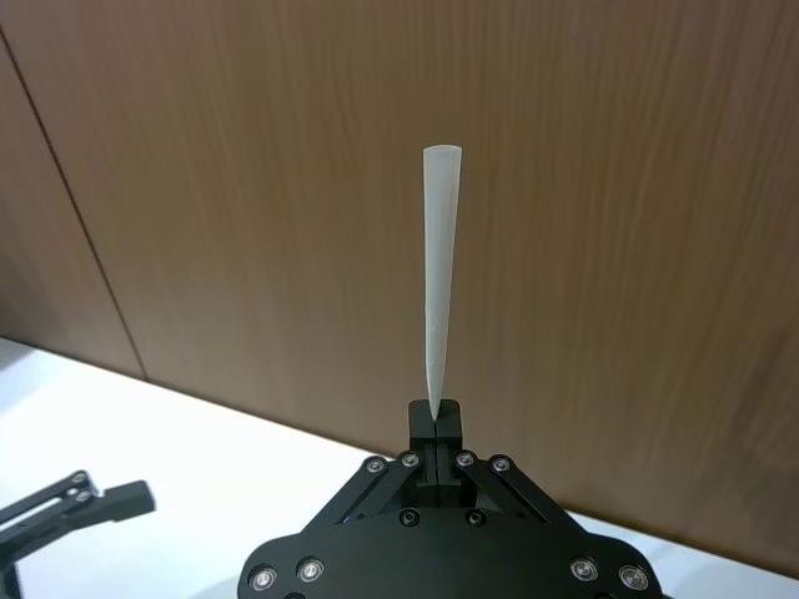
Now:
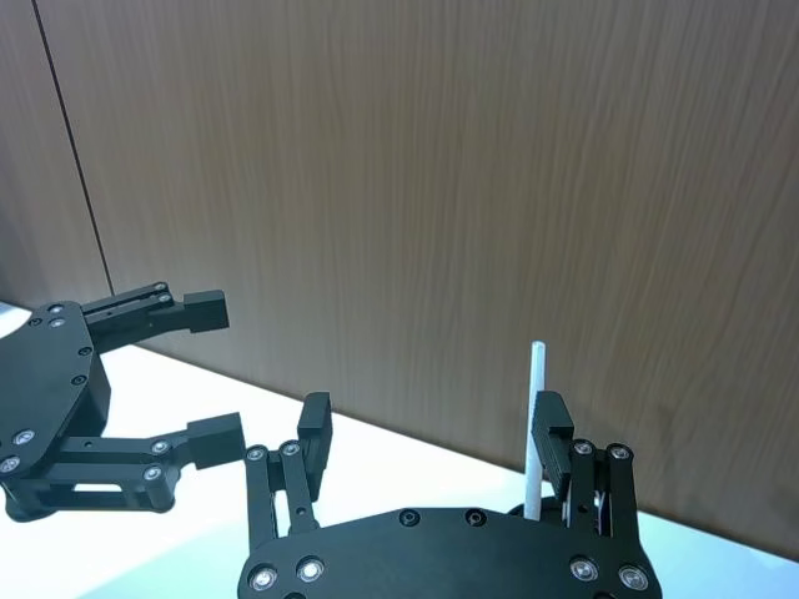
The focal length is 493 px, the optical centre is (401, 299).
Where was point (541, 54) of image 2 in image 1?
[587, 83]
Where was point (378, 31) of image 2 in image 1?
[392, 64]
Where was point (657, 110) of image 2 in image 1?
[732, 143]
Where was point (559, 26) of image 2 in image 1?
[610, 51]
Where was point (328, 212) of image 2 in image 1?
[349, 258]
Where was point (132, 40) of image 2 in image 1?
[118, 84]
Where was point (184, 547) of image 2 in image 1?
out of view
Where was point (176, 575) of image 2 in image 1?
out of view
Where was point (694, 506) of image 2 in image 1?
[773, 551]
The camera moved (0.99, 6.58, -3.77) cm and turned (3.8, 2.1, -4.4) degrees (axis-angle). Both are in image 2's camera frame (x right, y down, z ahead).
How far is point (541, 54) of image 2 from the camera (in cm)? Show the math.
In image 1: (587, 83)
Lens distortion: small
Without the rotation = (587, 83) rotated by (-3.8, -2.1, 4.4) degrees = (576, 137)
Disparity in y = 137 - 54 = 83 px
Pixels from centre = 137 - 299 = -162 px
Depth = (focal length * move down - pixels from centre * move ahead) / disparity = (493 * 6.58 - (-162) * (-3.77)) / 83 = (3243.94 - 610.74) / 83 = 2633.2 / 83 = 31.7 cm
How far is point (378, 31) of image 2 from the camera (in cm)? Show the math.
In image 1: (392, 64)
Lens distortion: small
Without the rotation = (392, 64) rotated by (-3.8, -2.1, 4.4) degrees = (391, 102)
Disparity in y = 102 - 31 = 71 px
Pixels from centre = 102 - 299 = -197 px
Depth = (focal length * move down - pixels from centre * move ahead) / disparity = (493 * 6.58 - (-197) * (-3.77)) / 71 = (3243.94 - 742.69) / 71 = 2501.25 / 71 = 35.2 cm
